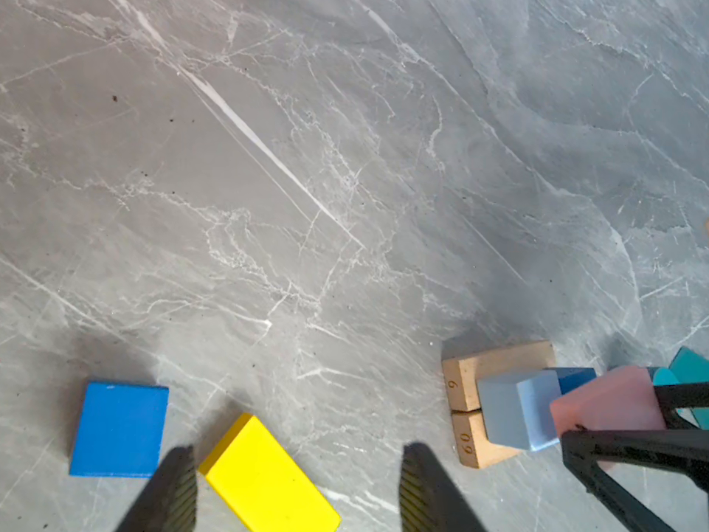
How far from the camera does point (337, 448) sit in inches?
10.24

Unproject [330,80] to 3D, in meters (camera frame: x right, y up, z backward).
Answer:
(-0.015, 0.106, -0.290)

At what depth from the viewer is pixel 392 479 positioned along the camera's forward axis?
0.899 ft

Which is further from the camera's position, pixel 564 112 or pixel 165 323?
pixel 564 112

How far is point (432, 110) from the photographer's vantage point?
0.329 meters

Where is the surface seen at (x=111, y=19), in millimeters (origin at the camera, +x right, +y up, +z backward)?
(-123, 116, -226)

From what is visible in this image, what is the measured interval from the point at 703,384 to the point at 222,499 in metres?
0.227

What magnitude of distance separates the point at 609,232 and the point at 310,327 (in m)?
0.263

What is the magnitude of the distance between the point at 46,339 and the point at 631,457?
0.243 metres

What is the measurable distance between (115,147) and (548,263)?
0.940 ft

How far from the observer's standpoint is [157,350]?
22.1 centimetres

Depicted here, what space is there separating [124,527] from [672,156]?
1.708ft

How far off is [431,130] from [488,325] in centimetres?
12.0

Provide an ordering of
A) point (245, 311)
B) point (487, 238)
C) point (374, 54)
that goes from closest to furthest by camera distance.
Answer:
point (245, 311) < point (374, 54) < point (487, 238)

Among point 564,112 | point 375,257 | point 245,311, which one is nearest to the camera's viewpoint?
point 245,311

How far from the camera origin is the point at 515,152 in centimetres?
36.3

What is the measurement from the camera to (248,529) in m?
0.232

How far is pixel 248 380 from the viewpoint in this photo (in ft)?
0.789

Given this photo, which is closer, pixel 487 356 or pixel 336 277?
pixel 336 277

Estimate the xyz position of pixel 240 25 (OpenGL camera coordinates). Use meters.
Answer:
(-0.066, 0.129, -0.264)

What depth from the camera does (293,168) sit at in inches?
10.57

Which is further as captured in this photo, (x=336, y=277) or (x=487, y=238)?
(x=487, y=238)

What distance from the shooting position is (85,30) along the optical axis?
0.719 ft
